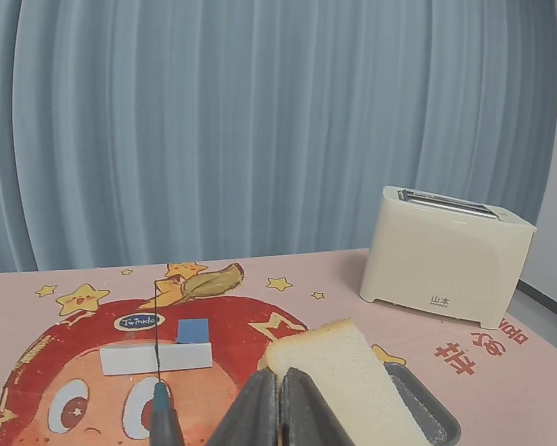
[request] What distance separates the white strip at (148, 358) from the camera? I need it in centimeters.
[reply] The range from the camera to the white strip at (148, 358) is 23 cm.
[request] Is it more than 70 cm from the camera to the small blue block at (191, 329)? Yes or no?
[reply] no
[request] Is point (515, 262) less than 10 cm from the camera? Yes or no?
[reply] no
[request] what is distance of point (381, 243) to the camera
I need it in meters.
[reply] In camera coordinates, point (381, 243) has a depth of 0.35 m.
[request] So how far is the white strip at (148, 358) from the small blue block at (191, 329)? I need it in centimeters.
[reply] The vector from the white strip at (148, 358) to the small blue block at (191, 329) has a length of 8 cm.
